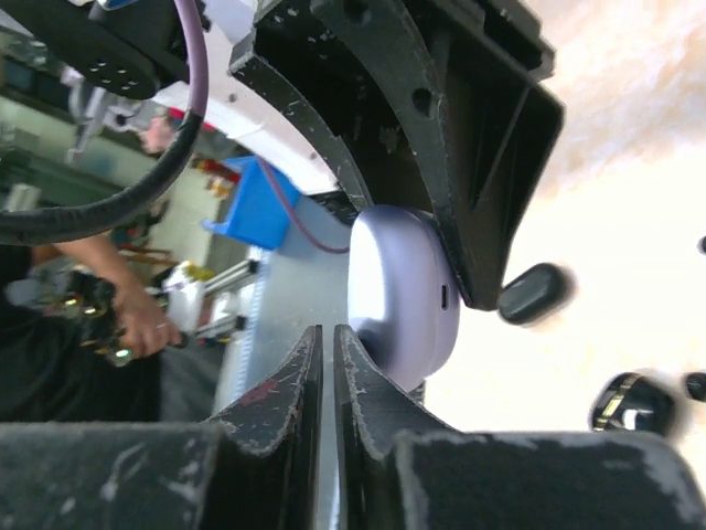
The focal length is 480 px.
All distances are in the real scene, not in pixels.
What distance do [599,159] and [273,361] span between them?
1.876ft

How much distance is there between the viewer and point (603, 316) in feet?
1.214

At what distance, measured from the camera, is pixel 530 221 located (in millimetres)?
456

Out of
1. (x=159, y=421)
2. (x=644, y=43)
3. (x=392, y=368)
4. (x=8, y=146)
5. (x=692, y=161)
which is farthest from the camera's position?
(x=8, y=146)

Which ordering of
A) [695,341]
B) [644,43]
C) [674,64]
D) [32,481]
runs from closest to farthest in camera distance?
[32,481]
[695,341]
[674,64]
[644,43]

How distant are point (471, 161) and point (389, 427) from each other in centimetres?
11.7

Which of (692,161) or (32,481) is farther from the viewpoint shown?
(692,161)

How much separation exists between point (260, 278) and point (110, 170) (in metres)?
4.764

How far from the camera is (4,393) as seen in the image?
0.795 m

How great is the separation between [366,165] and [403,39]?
0.061 m

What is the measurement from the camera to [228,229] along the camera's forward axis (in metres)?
0.881

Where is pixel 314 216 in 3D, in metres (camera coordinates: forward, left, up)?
(0.844, 0.068, 0.085)

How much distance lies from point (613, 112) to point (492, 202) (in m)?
0.318

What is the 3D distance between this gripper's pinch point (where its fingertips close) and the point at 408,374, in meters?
0.028

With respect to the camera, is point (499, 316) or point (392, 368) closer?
point (392, 368)

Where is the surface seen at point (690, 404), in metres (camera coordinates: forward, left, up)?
(0.306, -0.215, -0.089)

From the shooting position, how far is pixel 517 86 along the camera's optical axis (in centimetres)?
16.3

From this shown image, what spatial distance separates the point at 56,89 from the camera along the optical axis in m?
4.366

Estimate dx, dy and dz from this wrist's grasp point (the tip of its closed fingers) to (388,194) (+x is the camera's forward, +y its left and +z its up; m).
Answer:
(0.042, -0.021, 0.049)

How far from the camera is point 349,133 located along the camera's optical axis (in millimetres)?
183

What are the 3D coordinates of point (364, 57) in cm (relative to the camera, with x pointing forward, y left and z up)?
(14.0, -0.3, 6.1)

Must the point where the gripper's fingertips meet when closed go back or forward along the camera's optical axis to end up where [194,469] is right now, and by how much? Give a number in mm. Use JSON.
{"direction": "back", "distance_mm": 117}

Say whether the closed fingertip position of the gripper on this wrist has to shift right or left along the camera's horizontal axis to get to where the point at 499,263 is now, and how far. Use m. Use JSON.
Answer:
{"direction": "right", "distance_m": 0.062}

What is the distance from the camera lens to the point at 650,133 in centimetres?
38.3

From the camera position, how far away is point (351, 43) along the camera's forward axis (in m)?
0.137

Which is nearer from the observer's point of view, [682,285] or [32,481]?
[32,481]

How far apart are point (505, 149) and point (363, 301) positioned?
0.083 meters
